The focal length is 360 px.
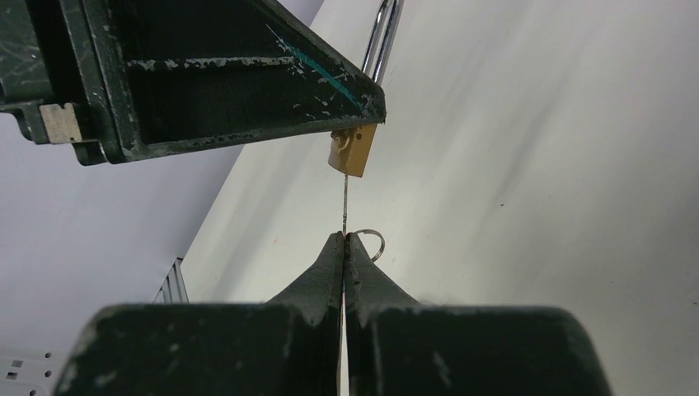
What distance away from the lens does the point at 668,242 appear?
0.180 m

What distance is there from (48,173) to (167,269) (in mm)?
274

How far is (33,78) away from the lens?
8.6cm

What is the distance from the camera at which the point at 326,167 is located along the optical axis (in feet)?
1.463

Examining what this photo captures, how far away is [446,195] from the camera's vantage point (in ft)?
0.964

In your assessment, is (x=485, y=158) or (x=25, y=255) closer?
(x=485, y=158)

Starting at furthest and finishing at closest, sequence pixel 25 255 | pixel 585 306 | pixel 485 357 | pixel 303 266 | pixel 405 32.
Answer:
pixel 25 255 → pixel 405 32 → pixel 303 266 → pixel 585 306 → pixel 485 357

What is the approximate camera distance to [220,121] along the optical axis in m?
0.115

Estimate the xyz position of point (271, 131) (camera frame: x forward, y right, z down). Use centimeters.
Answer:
(12.4, -2.6, -2.3)

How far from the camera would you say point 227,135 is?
0.117 m

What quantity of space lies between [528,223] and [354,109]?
16.3 centimetres

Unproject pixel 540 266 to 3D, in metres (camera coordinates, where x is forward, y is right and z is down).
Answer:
(0.221, 0.120, 0.042)

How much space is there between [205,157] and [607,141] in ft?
2.120

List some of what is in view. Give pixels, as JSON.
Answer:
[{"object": "thin steel key", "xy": [344, 206]}]

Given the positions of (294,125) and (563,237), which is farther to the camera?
(563,237)

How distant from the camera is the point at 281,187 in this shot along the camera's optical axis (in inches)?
20.22

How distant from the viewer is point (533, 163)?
248 millimetres

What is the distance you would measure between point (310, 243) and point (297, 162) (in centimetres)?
14.3
